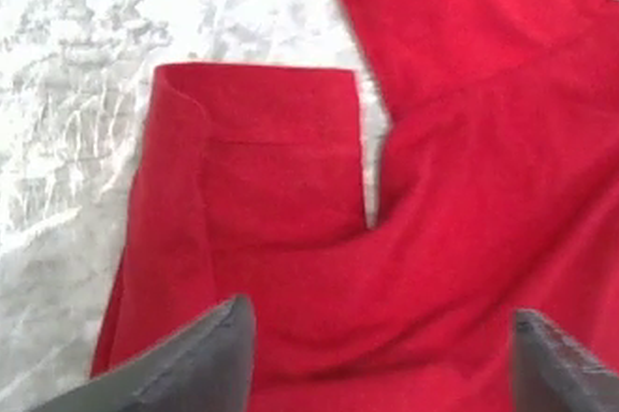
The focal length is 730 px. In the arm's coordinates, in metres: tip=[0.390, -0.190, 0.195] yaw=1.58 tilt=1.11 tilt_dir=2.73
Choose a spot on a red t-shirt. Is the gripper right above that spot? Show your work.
Red t-shirt: pixel (550, 154)
Going straight down, the gripper lands at: (111, 305)
Error right in the picture ≈ 0.251 m
Error up in the picture ≈ 0.091 m
Picture right, in the arm's axes = (cos(yaw), sin(yaw)) = (cos(1.58), sin(1.58)) = (-0.009, 1.000)
Picture up, in the arm's axes = (-sin(yaw), cos(yaw)) = (-1.000, -0.009)
Move = error right · picture right + error up · picture up = 0.251 · (-0.009, 1.000) + 0.091 · (-1.000, -0.009) = (-0.093, 0.250) m
Target = tip + move = (0.390, -0.190) + (-0.093, 0.250) = (0.297, 0.060) m
Length of the move = √((-0.093)² + 0.250²) = 0.267 m
Lined up (within 0.02 m)? 0.267 ≥ 0.02, so no
